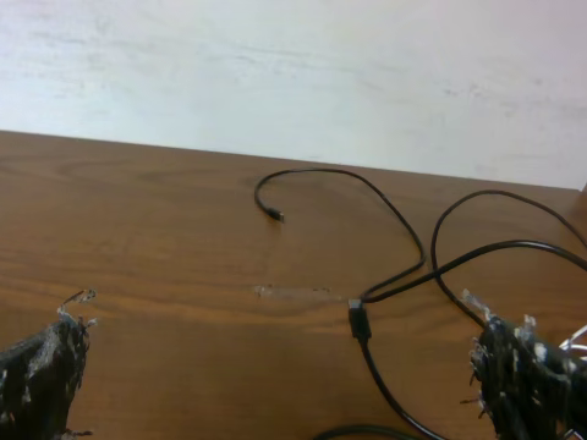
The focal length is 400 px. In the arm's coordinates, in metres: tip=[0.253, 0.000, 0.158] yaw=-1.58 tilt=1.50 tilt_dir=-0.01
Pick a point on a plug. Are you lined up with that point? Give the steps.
Plug: pixel (357, 317)
Where the gripper would land if lowered straight down: below the image
Offset right in the image ≈ 0.087 m
Offset up in the image ≈ 0.192 m
Image right, in the arm's axes = (cos(yaw), sin(yaw)) = (cos(-1.58), sin(-1.58)) = (-0.009, -1.000)
Image up, in the arm's axes = (-sin(yaw), cos(yaw)) = (1.000, -0.009)
Move = offset right · image right + offset up · image up = 0.087 · (-0.009, -1.000) + 0.192 · (1.000, -0.009) = (0.191, -0.089) m
Goal = tip + move = (0.253, 0.000) + (0.191, -0.089) = (0.444, -0.089) m
Length of the move = √(0.191² + (-0.089)²) = 0.211 m
Lined up (within 0.02 m)? 0.211 ≥ 0.02, so no
